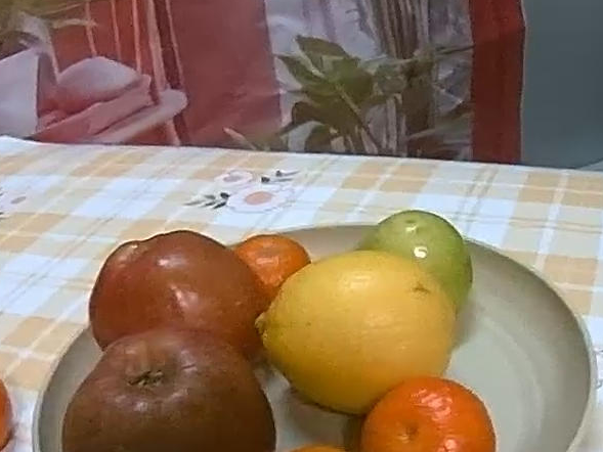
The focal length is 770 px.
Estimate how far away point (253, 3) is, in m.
0.780
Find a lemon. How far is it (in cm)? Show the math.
Location: (359, 321)
Endpoints: (277, 368), (440, 286)
Size in the image = sqrt((440 - 277)^2 + (368 - 286)^2) = 182 px
Actual size: about 5.9 cm
Distance from the camera = focal length * actual size / size in the image = 770 * 5.9 / 182 = 25.0 cm
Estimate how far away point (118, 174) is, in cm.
51.2
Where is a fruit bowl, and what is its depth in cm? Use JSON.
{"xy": [524, 353], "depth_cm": 27.8}
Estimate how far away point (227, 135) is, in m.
0.841
